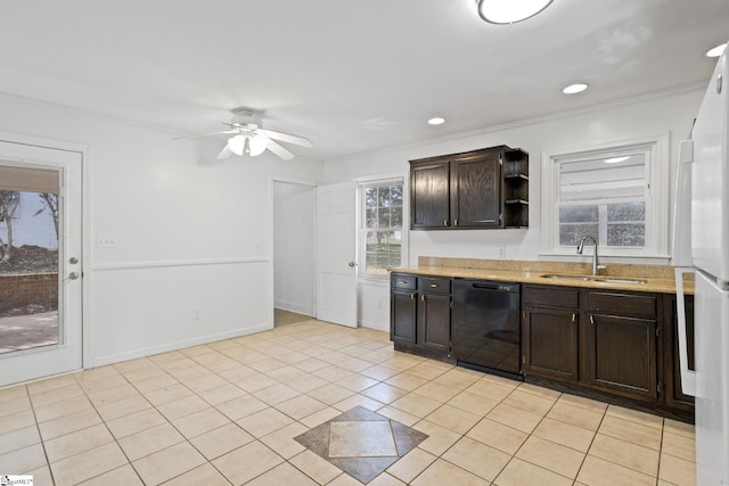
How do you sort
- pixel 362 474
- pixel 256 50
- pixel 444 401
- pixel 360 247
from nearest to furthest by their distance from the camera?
pixel 362 474
pixel 256 50
pixel 444 401
pixel 360 247

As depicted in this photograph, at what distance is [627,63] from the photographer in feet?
8.61

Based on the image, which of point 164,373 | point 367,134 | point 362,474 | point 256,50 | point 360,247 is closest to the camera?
point 362,474

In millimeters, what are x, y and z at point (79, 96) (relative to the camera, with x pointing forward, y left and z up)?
(3217, 2458, 1266)

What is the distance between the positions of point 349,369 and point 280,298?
336 cm

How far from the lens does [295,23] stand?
2.16m

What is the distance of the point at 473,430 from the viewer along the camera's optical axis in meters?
2.50

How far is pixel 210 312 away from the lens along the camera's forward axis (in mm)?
4531

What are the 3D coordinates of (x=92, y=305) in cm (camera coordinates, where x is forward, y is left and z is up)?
(366, 266, -61)

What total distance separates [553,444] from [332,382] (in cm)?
175

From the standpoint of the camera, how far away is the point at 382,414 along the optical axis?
107 inches

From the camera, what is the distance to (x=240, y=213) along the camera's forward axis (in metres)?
4.81

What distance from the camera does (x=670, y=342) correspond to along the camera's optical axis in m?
2.59

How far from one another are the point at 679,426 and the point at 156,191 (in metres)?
5.00

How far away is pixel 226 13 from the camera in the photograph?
206 centimetres

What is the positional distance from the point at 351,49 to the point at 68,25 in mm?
1661

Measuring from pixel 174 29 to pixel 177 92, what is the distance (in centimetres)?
101

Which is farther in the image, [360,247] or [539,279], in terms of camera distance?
[360,247]

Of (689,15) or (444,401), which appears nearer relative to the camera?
(689,15)

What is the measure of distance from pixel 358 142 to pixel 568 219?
2597 mm

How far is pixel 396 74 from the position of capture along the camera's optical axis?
282 centimetres

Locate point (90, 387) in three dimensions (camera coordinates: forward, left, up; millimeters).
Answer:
(3189, 2340, -1236)

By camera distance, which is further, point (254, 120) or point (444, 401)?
point (254, 120)
